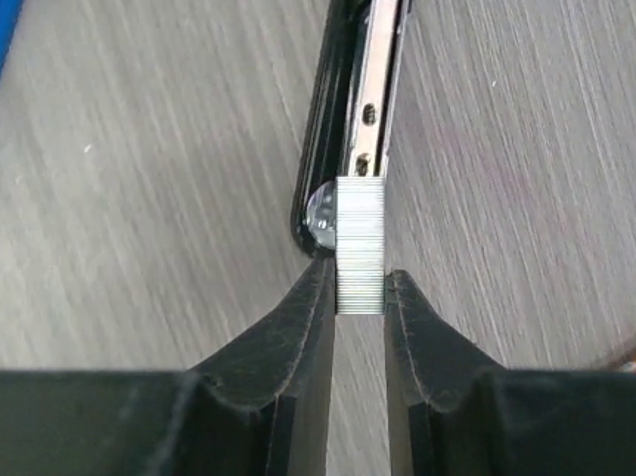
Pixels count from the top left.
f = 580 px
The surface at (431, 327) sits 100 millimeters from the camera.
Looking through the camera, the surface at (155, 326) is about 233 millimeters away.
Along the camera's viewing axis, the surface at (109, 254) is 228 millimeters out.
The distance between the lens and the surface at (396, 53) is 226 millimeters.
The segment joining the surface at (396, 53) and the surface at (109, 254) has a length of 136 millimeters.
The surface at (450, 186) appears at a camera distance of 268 millimeters.
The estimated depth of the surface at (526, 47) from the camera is 278 millimeters.
